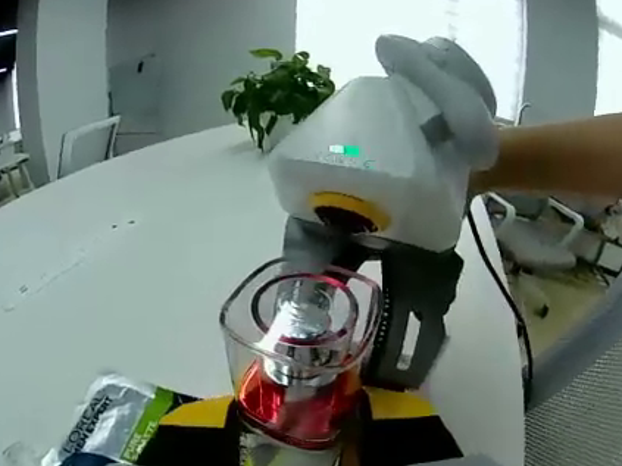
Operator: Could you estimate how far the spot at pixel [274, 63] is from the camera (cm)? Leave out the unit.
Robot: 89.0
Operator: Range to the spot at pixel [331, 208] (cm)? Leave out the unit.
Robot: 9.7
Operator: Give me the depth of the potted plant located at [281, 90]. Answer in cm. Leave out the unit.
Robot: 82.6
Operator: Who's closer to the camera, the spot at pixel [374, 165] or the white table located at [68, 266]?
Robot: spot at pixel [374, 165]
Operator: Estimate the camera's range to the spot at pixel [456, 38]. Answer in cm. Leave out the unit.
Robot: 176.7
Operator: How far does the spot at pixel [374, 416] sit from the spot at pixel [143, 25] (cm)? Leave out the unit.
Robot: 365.0
